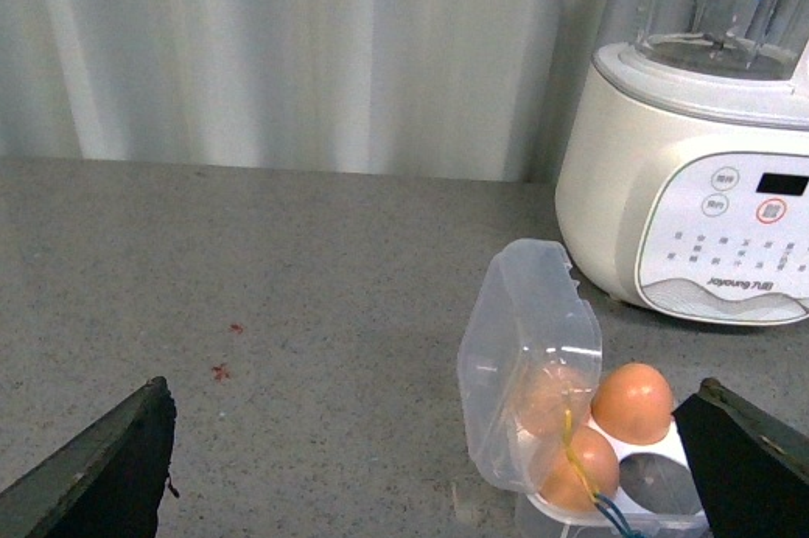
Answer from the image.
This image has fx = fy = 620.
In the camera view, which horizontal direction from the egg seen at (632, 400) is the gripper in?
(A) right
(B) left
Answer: (B) left
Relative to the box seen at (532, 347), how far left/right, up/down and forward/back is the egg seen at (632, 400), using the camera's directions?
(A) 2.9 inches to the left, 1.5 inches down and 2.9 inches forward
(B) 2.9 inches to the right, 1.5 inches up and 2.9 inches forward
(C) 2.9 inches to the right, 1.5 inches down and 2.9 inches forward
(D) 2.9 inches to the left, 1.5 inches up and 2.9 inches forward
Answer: (C) 2.9 inches to the right, 1.5 inches down and 2.9 inches forward
